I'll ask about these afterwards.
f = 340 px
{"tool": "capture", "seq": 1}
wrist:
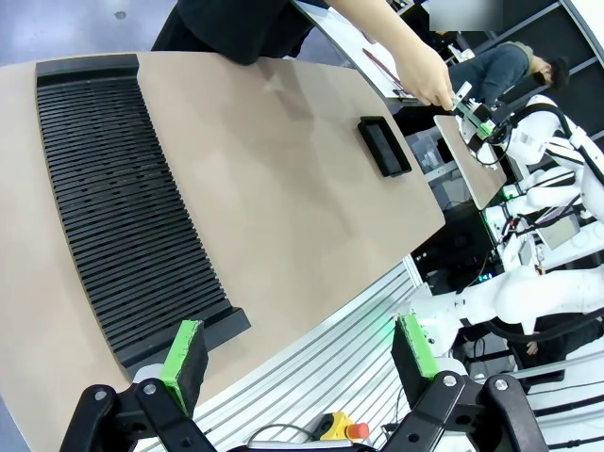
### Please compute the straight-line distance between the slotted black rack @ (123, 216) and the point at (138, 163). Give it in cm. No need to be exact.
9 centimetres

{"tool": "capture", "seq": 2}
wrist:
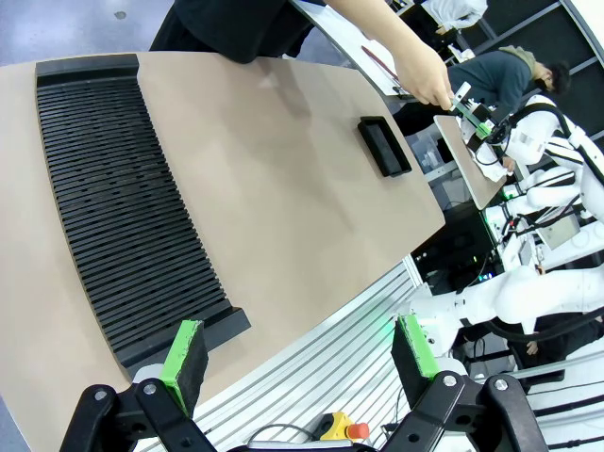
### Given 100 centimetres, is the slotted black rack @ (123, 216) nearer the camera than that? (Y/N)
Y

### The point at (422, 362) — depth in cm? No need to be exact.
11 centimetres

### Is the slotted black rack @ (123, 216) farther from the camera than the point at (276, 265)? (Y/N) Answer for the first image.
N

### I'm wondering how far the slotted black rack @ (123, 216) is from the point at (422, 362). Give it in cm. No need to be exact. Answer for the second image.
42 centimetres

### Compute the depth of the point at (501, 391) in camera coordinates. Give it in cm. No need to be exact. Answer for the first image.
8 centimetres

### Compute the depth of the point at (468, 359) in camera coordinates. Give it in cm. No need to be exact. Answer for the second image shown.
259 centimetres

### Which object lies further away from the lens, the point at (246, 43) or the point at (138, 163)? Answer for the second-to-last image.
The point at (246, 43)

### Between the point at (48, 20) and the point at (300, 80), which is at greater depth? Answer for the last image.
The point at (48, 20)

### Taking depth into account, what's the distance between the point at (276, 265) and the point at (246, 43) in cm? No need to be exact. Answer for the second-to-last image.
48 centimetres

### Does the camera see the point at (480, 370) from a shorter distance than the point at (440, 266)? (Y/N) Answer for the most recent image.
N

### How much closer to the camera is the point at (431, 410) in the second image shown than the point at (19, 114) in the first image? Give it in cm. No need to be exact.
27 centimetres

